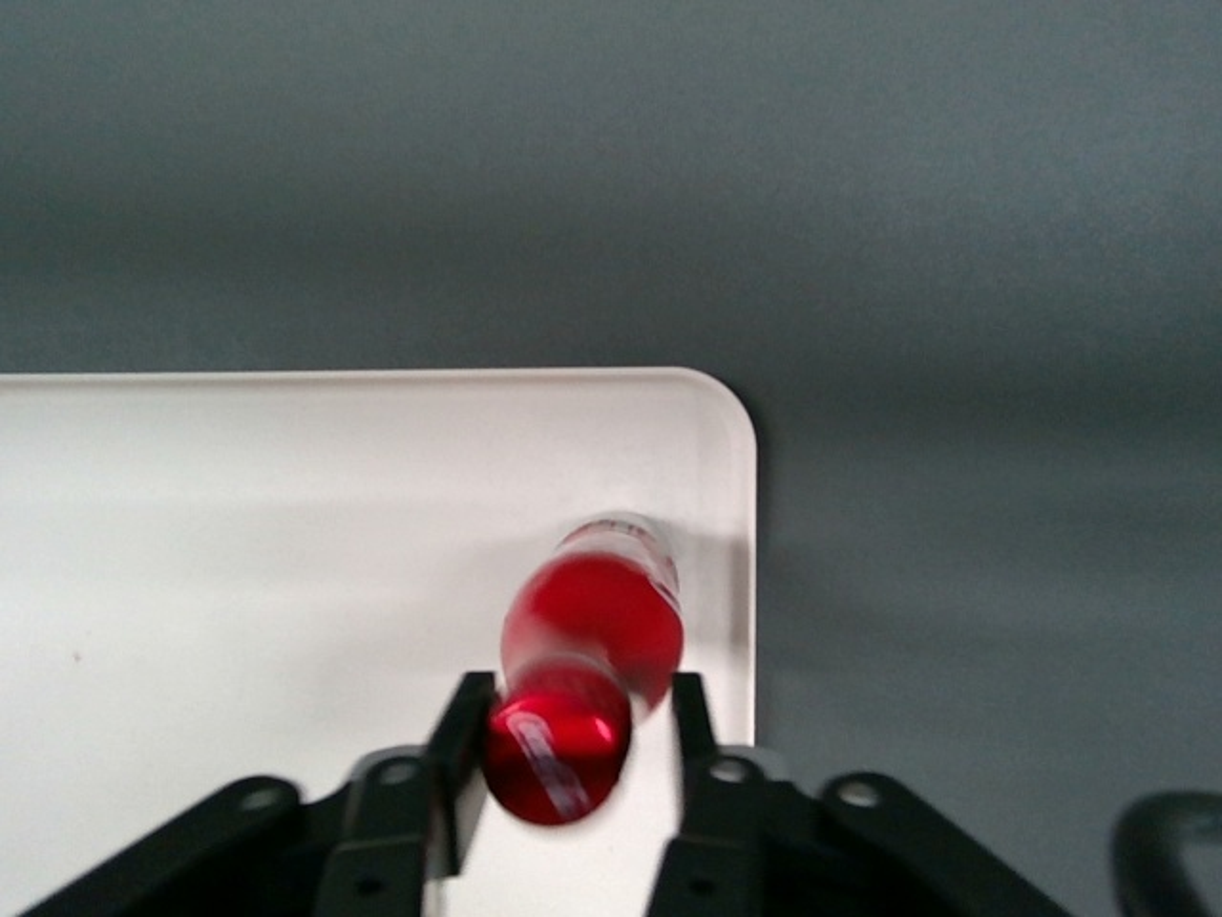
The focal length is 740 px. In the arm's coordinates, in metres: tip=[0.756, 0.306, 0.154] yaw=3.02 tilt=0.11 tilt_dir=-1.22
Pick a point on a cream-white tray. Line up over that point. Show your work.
Cream-white tray: at (287, 533)
Where the gripper would land: (573, 712)
Error right in the picture ≈ -0.147 m
Error up in the picture ≈ 0.018 m
Picture right, in the arm's axes = (cos(yaw), sin(yaw)) = (cos(3.02), sin(3.02)) = (-0.993, 0.121)
Picture up, in the arm's axes = (-sin(yaw), cos(yaw)) = (-0.121, -0.993)
Move = error right × picture right + error up × picture up = -0.147 × (-0.993, 0.121) + 0.018 × (-0.121, -0.993) = (0.144, -0.036) m
New position = tip + move = (0.756, 0.306) + (0.144, -0.036) = (0.900, 0.270) m
Distance to move = √(0.144² + (-0.036)²) = 0.148 m
Lined up to begin with (within 0.02 m)? 0.148 ≥ 0.02, so no
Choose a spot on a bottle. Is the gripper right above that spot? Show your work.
Bottle: at (592, 623)
Where the gripper would land: (573, 712)
Error right in the picture ≈ 0.002 m
Error up in the picture ≈ 0.012 m
Picture right, in the arm's axes = (cos(yaw), sin(yaw)) = (cos(3.02), sin(3.02)) = (-0.993, 0.121)
Picture up, in the arm's axes = (-sin(yaw), cos(yaw)) = (-0.121, -0.993)
Move = error right × picture right + error up × picture up = 0.002 × (-0.993, 0.121) + 0.012 × (-0.121, -0.993) = (-0.003, -0.012) m
New position = tip + move = (0.756, 0.306) + (-0.003, -0.012) = (0.753, 0.294) m
Distance to move = √((-0.003)² + (-0.012)²) = 0.012 m
Lined up (within 0.02 m)? 0.012 < 0.02, so yes
